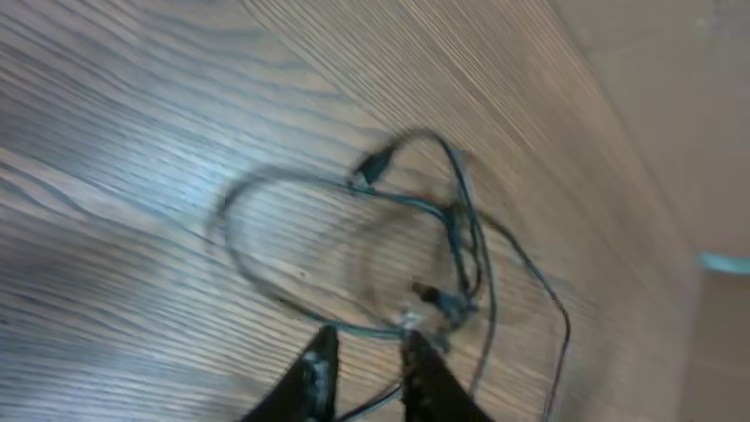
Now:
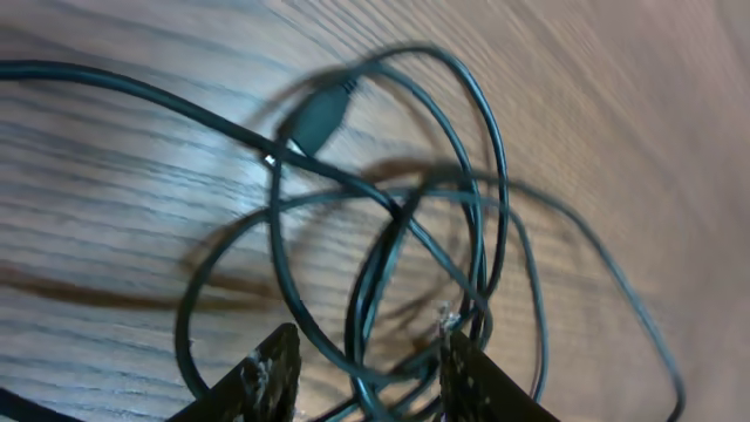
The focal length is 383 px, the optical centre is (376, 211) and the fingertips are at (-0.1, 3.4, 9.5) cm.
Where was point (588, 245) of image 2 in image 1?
[506, 238]
